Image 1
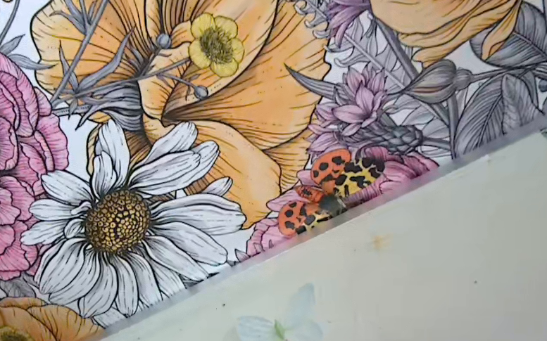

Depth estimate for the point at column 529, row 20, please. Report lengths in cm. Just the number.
54.9
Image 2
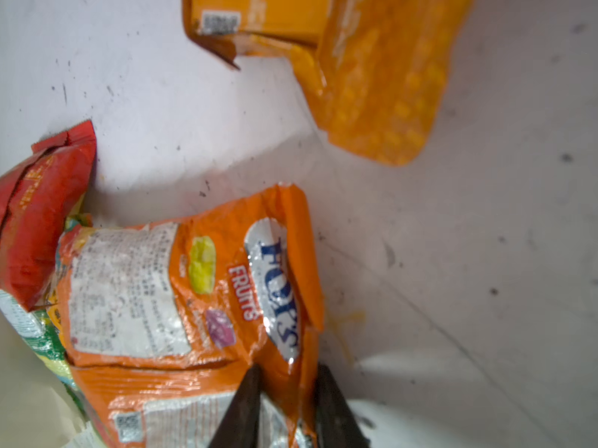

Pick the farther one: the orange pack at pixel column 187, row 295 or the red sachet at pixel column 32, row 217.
red sachet
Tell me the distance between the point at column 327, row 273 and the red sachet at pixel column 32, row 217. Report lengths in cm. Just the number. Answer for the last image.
14.7
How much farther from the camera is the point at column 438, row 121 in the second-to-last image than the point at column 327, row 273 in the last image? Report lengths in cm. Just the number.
50.9
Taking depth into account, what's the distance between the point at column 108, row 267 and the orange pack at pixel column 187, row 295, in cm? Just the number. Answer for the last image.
3.9
